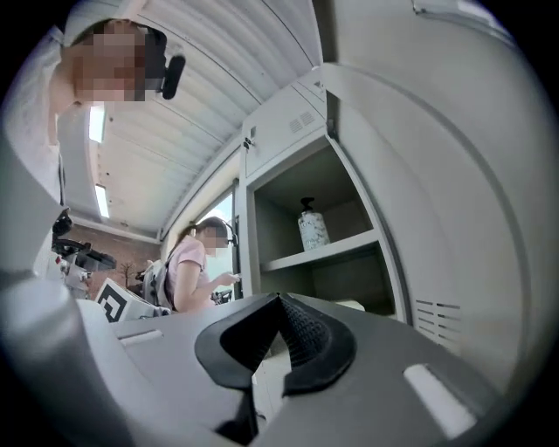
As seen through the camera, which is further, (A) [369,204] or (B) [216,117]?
(B) [216,117]

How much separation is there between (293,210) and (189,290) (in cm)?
54.2

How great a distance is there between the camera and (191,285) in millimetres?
467

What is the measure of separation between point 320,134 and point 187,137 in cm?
200.5

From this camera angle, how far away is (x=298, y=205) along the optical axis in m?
0.489

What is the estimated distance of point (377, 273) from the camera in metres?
0.422

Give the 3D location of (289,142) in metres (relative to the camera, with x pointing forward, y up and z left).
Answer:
(0.296, 0.207, -0.025)

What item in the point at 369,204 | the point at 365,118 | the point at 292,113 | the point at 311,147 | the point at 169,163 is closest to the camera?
the point at 365,118

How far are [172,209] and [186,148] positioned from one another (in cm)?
188.1

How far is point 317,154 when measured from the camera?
28.8 centimetres

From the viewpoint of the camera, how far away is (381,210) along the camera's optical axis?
5.97 inches

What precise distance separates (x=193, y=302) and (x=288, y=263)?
1.571ft

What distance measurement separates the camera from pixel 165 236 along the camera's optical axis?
316.5 cm

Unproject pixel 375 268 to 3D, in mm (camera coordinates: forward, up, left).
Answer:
(433, -165, -370)

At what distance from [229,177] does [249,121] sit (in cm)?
146.3

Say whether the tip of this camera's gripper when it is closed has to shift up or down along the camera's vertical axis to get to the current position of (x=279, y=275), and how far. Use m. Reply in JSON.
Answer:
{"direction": "down", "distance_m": 0.098}

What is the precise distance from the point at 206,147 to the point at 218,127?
0.374 metres

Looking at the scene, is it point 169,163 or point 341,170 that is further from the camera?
point 169,163

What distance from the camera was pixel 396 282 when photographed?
119 mm

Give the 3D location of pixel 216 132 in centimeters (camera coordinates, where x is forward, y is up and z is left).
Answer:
(142.0, 122.8, 83.0)

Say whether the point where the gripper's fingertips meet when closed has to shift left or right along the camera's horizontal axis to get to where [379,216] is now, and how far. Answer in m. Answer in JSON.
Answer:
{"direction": "right", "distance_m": 0.141}

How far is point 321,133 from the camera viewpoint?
24.4 centimetres

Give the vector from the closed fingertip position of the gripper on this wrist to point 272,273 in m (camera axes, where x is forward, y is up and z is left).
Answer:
(0.257, -0.084, 0.012)

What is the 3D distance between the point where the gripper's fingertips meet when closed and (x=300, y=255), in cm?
17.2

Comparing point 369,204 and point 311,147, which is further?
point 311,147

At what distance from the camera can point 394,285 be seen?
0.396 feet

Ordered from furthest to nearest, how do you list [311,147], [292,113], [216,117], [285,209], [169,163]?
[169,163]
[216,117]
[285,209]
[292,113]
[311,147]
